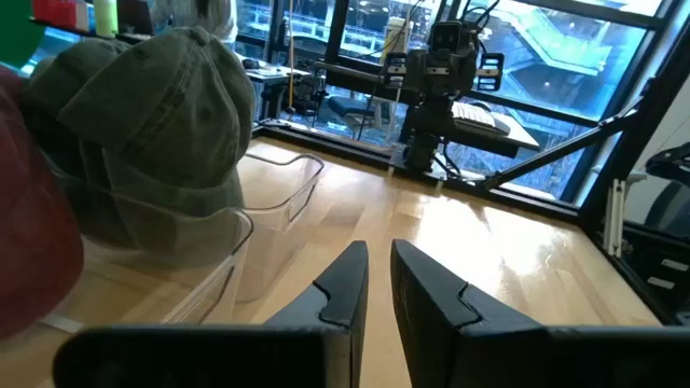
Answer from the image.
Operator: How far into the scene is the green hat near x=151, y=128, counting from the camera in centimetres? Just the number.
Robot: 27.8
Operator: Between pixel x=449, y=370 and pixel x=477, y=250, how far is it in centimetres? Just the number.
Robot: 50.8
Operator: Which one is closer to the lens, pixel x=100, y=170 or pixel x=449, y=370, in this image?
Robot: pixel x=449, y=370
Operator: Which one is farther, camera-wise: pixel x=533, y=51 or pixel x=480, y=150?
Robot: pixel x=533, y=51
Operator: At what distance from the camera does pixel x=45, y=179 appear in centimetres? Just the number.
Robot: 26.7
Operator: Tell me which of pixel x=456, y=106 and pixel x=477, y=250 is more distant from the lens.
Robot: pixel x=456, y=106
